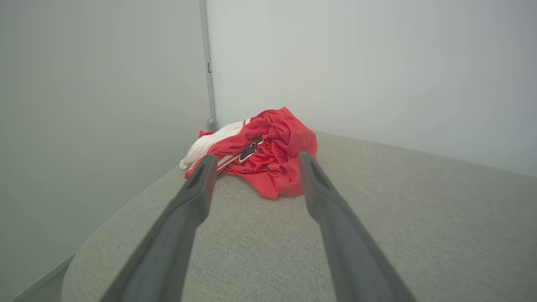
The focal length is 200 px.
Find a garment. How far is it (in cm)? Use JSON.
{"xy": [256, 153], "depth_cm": 33.7}
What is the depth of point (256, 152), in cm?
34.2
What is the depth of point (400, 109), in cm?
59.9
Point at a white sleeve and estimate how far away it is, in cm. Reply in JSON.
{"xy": [211, 137], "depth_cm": 37.0}
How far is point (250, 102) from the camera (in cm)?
80.8
